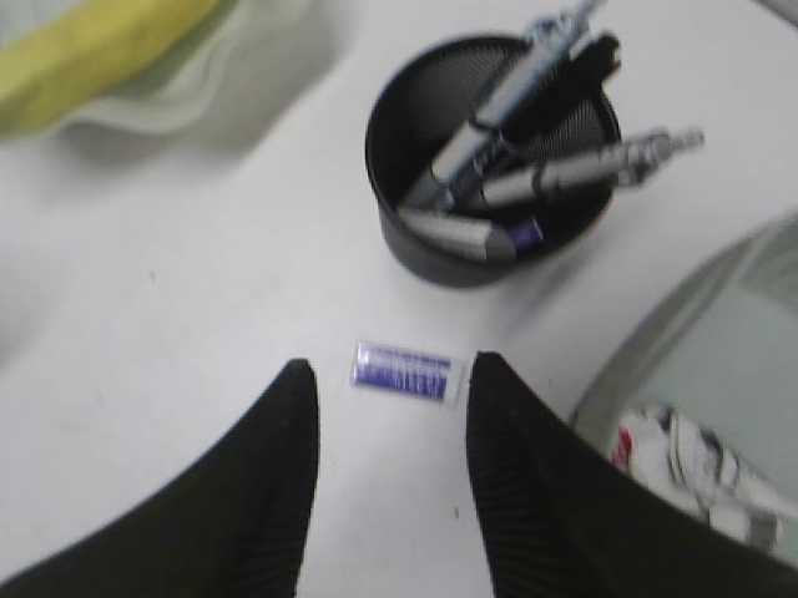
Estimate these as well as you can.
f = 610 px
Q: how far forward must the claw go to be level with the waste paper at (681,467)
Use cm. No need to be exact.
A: That'd be 9 centimetres.
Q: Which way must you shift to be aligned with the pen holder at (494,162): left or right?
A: Right, as far as I can tell.
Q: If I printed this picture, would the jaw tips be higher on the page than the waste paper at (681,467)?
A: Yes.
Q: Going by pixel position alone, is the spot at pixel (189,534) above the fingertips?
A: No.
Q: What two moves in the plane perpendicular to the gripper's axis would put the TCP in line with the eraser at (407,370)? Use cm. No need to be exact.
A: In gripper coordinates, pointing the fingers straight at the eraser at (407,370) calls for a shift of 1 centimetre right and 8 centimetres down.
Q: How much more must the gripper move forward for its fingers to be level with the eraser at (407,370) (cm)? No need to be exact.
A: Around 14 centimetres forward.
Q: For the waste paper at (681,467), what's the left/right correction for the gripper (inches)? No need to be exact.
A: 5 inches right to line up with the waste paper at (681,467).
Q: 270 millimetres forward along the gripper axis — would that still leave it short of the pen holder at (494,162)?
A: no
